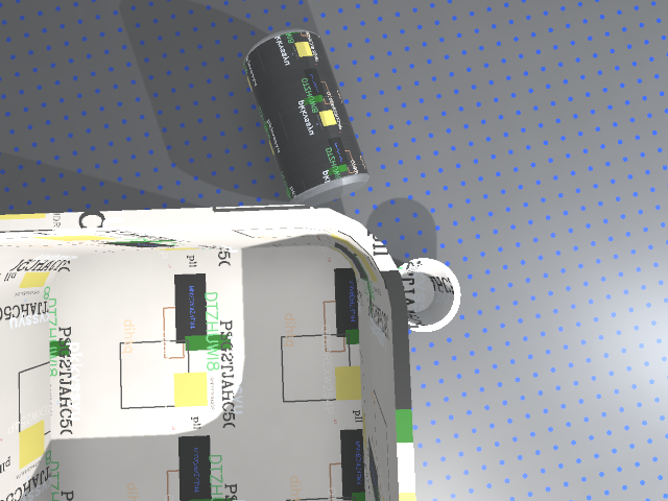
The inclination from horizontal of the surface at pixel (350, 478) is 0 degrees.
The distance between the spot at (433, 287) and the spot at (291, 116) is 0.18 meters.
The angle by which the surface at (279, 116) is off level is 36 degrees.
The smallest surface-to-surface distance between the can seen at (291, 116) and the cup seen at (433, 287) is 0.07 meters.
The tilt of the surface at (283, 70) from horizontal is 9 degrees.
